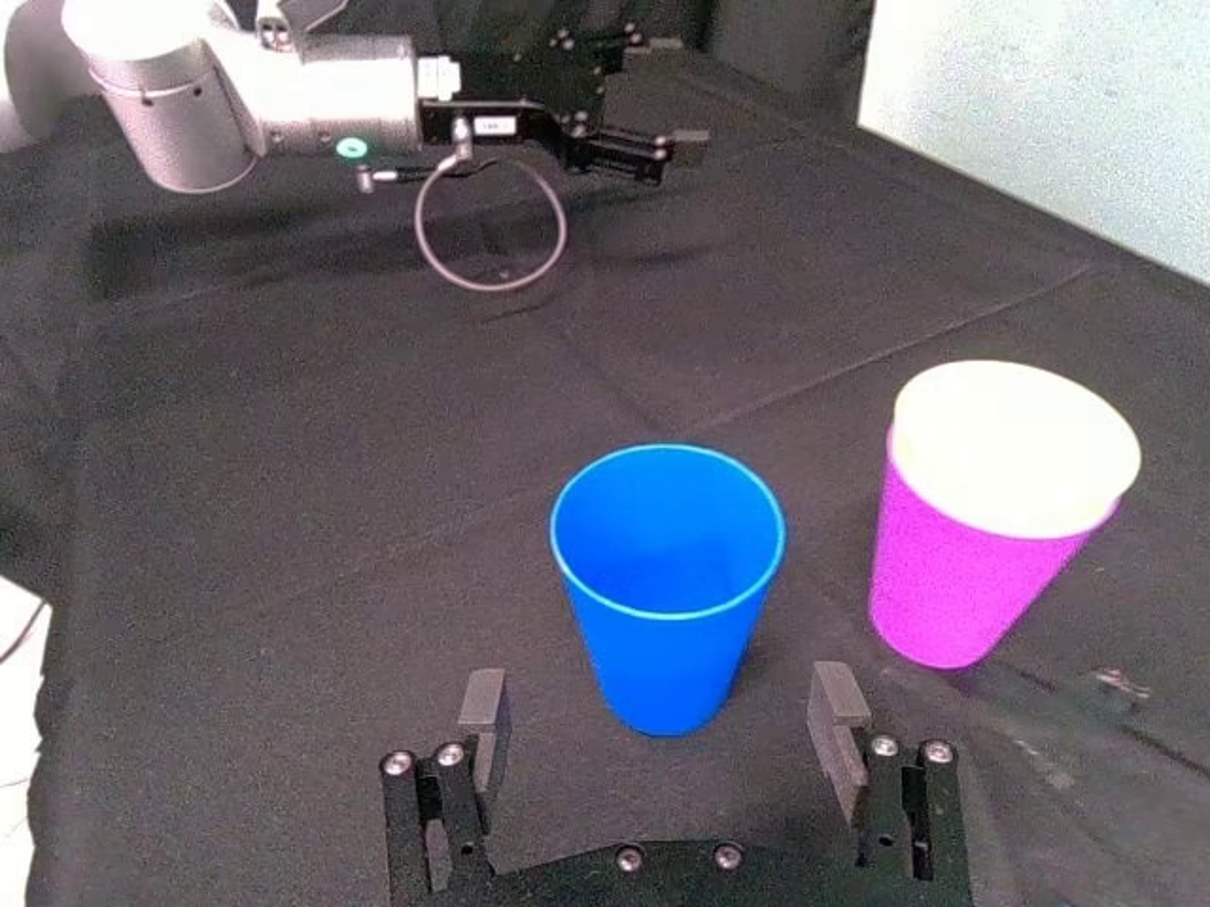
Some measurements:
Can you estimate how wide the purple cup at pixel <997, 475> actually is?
6.2 centimetres

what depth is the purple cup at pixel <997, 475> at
20.8 centimetres

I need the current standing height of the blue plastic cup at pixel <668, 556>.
8.3 centimetres

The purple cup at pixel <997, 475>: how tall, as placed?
9.3 centimetres

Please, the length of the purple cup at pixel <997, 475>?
9.7 centimetres

